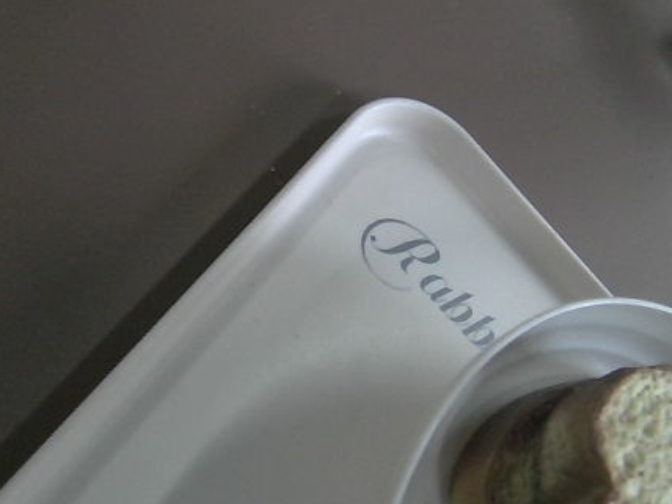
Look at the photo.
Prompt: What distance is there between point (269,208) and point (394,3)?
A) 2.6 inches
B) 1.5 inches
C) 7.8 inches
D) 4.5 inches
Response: D)

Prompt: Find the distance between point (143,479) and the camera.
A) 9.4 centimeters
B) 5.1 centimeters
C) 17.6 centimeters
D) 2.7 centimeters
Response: C)

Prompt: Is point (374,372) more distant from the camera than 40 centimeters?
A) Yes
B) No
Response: B)

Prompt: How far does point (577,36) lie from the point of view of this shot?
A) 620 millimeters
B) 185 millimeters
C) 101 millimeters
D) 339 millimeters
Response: D)

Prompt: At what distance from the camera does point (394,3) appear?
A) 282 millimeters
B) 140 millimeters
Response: A)

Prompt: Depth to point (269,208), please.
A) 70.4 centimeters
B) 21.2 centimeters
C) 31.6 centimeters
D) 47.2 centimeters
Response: B)

